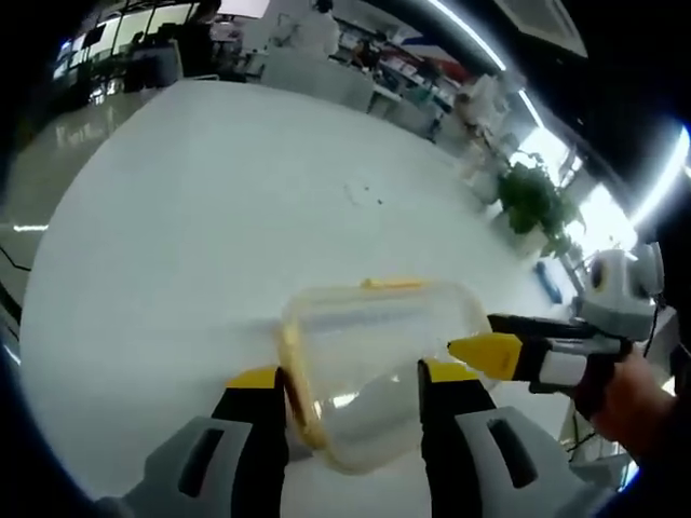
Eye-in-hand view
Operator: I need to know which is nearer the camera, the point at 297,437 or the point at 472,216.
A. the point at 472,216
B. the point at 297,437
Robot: B
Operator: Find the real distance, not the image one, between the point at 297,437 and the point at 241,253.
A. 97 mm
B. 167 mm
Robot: B
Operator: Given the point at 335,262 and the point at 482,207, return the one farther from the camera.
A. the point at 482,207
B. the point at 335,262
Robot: A
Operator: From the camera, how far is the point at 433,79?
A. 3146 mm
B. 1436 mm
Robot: A
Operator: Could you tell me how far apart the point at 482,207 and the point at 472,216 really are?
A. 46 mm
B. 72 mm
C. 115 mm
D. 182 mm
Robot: D
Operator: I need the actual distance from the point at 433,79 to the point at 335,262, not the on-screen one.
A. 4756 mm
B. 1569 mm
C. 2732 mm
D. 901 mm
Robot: A
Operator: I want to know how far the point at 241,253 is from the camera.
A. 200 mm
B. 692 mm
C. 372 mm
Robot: A
